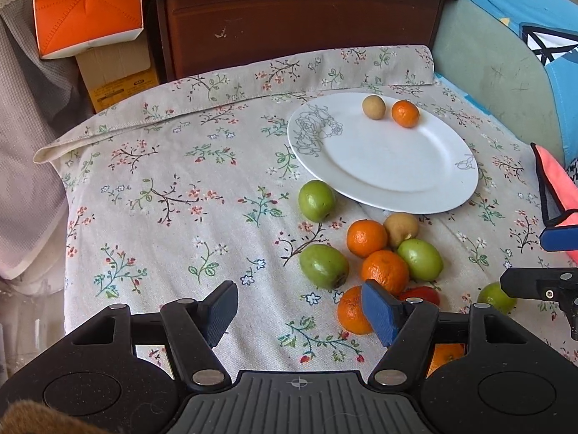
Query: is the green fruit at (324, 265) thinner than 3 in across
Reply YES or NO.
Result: YES
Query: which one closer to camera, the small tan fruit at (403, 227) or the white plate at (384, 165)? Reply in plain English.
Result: The small tan fruit is nearer the lens.
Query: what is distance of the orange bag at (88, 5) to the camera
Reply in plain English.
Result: 11.0 in or so.
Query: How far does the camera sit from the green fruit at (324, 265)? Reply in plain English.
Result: Depth: 7.7 in.
